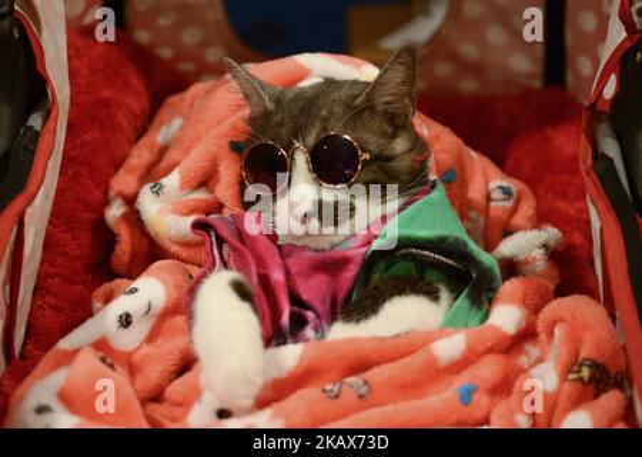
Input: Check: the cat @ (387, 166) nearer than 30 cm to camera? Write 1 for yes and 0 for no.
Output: 0
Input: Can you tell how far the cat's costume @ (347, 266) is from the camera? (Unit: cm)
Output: approximately 79 cm
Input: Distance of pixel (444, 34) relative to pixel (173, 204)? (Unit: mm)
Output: approximately 310 mm
